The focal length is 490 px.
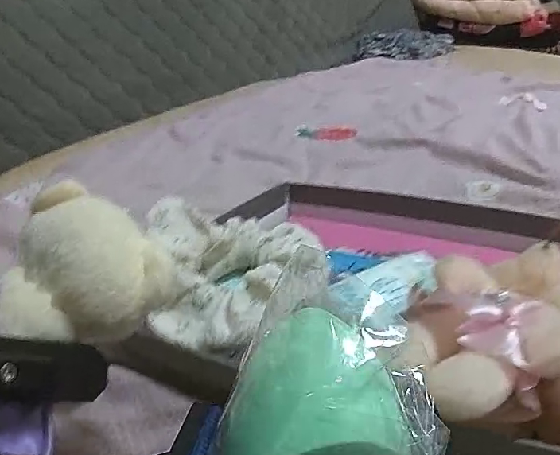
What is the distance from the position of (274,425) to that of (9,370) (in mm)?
78

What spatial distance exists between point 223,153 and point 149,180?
9.9 cm

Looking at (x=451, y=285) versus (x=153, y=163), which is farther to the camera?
(x=153, y=163)

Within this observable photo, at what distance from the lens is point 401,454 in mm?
81

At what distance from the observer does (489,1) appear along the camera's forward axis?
5.277ft

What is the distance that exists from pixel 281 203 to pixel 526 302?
281mm

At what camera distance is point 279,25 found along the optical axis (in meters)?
1.113

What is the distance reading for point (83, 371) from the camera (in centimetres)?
13.9

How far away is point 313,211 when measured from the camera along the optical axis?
0.414 metres

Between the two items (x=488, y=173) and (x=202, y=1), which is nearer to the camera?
(x=488, y=173)

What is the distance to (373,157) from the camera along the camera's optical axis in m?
0.525

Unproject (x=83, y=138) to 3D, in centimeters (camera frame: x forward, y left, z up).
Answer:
(73.8, 31.4, 14.8)

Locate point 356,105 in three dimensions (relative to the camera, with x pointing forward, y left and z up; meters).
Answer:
(0.715, -0.112, 0.184)

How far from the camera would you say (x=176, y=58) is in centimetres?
87.9

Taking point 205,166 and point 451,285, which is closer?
point 451,285

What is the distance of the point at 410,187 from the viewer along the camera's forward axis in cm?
44.9

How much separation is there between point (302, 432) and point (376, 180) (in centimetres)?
40.7
